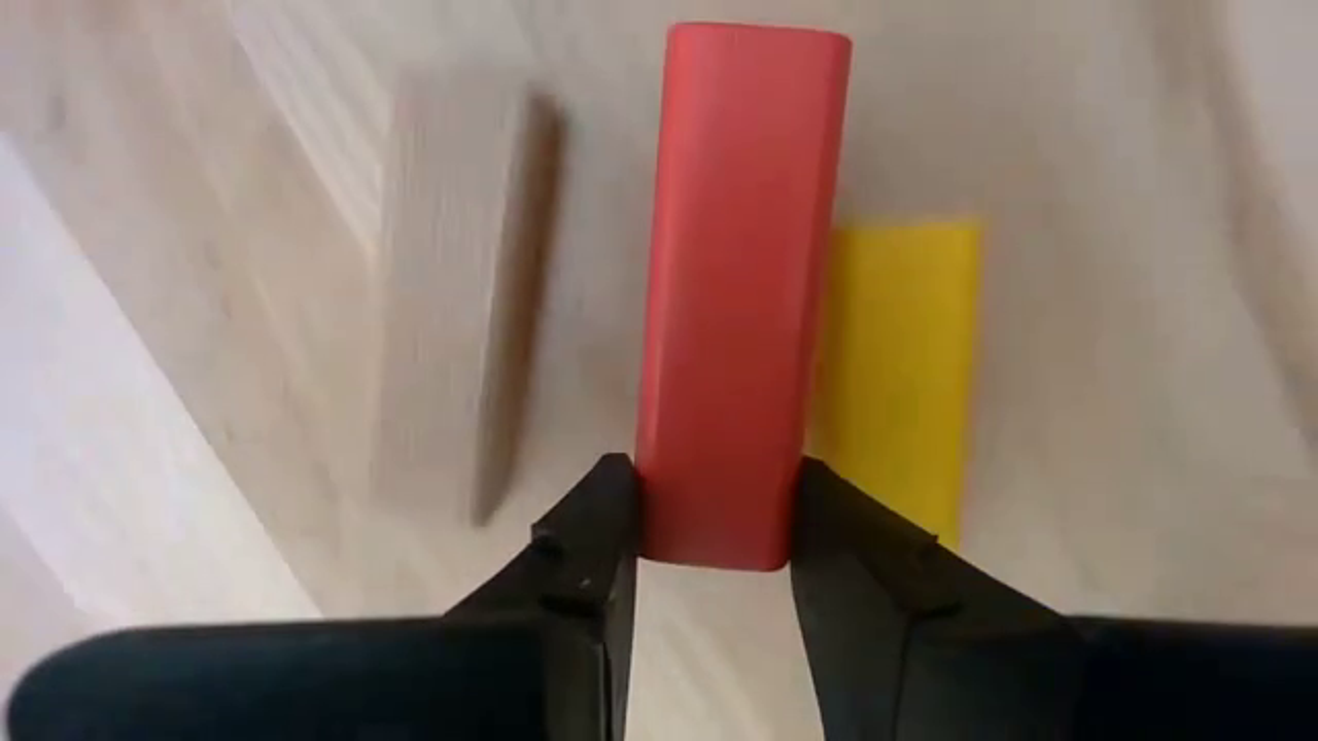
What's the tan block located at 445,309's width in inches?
1.2 inches
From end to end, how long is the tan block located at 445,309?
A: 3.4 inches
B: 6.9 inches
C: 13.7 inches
A
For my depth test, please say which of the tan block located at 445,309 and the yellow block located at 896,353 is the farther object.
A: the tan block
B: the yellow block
A
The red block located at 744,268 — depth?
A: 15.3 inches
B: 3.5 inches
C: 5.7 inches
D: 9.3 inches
B
